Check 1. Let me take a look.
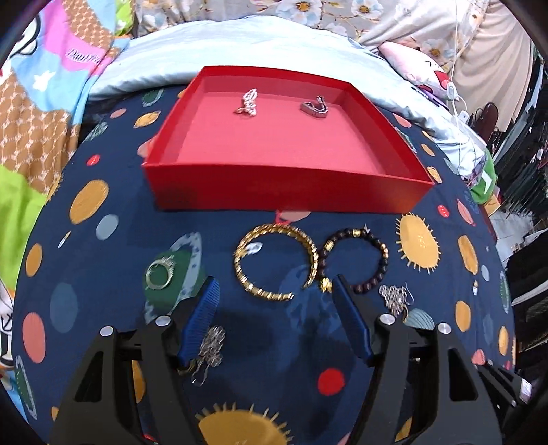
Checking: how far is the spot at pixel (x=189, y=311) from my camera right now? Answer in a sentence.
The distance from the camera to the spot at pixel (x=189, y=311) is 8.0 centimetres.
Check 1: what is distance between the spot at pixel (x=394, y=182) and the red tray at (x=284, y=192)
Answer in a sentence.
The actual distance between the spot at pixel (x=394, y=182) and the red tray at (x=284, y=192) is close to 9.0 centimetres.
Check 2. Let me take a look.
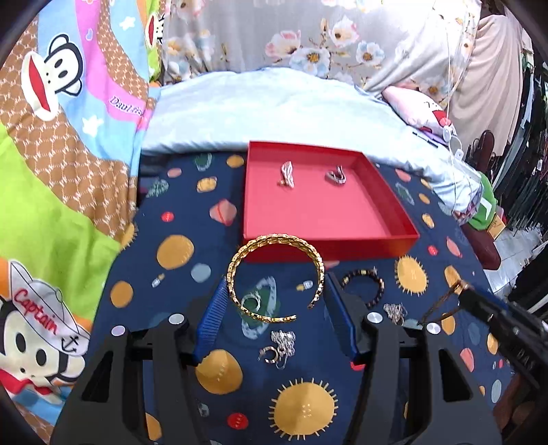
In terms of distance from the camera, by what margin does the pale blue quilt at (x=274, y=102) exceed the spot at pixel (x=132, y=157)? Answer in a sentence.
The pale blue quilt at (x=274, y=102) is farther from the camera than the spot at pixel (x=132, y=157) by 28.0 centimetres.
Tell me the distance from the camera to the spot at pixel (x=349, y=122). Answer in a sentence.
The distance from the camera to the spot at pixel (x=349, y=122) is 59.5 centimetres.
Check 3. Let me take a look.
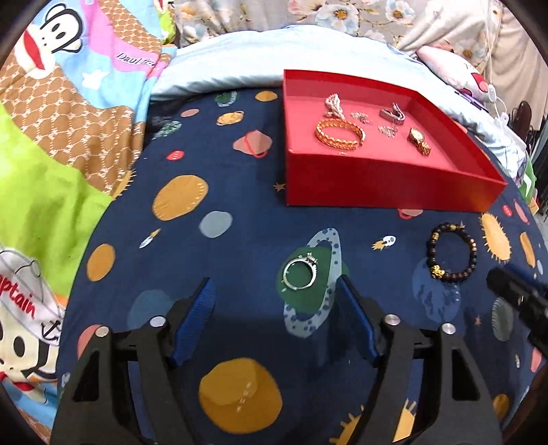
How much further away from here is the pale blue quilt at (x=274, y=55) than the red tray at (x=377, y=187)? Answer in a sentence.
The pale blue quilt at (x=274, y=55) is more remote from the camera than the red tray at (x=377, y=187) by 24.0 centimetres.
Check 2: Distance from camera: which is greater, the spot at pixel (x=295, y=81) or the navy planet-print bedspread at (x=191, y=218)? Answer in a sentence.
In terms of distance to the camera, between the spot at pixel (x=295, y=81) and the navy planet-print bedspread at (x=191, y=218) the larger belongs to the spot at pixel (x=295, y=81).
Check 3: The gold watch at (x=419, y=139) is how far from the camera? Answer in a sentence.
In camera coordinates, the gold watch at (x=419, y=139) has a depth of 21.4 centimetres.
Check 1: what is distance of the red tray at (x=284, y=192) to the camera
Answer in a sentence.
In camera coordinates, the red tray at (x=284, y=192) has a depth of 15.1 centimetres.
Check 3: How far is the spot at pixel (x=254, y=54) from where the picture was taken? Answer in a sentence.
Seen from the camera, the spot at pixel (x=254, y=54) lies at a depth of 38.8 centimetres.
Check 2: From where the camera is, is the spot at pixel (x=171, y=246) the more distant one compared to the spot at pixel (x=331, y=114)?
no
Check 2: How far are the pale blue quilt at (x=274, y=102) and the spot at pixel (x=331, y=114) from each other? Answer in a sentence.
The pale blue quilt at (x=274, y=102) and the spot at pixel (x=331, y=114) are 19.6 centimetres apart.
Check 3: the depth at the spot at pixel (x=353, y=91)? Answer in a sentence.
The depth of the spot at pixel (x=353, y=91) is 27.4 centimetres.
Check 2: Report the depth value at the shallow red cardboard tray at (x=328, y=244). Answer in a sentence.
The depth of the shallow red cardboard tray at (x=328, y=244) is 23.7 centimetres.
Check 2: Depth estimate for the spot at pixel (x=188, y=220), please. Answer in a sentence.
The camera sees the spot at pixel (x=188, y=220) at a depth of 29.4 centimetres.
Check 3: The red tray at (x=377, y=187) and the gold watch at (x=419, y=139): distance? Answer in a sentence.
The direct distance between the red tray at (x=377, y=187) and the gold watch at (x=419, y=139) works out to 16.2 centimetres.
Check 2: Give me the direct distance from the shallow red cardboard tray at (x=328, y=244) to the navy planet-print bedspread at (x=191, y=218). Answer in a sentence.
The Euclidean distance from the shallow red cardboard tray at (x=328, y=244) to the navy planet-print bedspread at (x=191, y=218) measures 19.8 centimetres.
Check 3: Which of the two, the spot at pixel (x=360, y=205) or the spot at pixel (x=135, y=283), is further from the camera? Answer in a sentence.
Between the spot at pixel (x=135, y=283) and the spot at pixel (x=360, y=205), the one that lies farther from the camera is the spot at pixel (x=360, y=205).
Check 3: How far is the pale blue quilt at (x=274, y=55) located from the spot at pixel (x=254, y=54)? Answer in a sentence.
The distance from the pale blue quilt at (x=274, y=55) to the spot at pixel (x=254, y=54) is 5.2 centimetres.
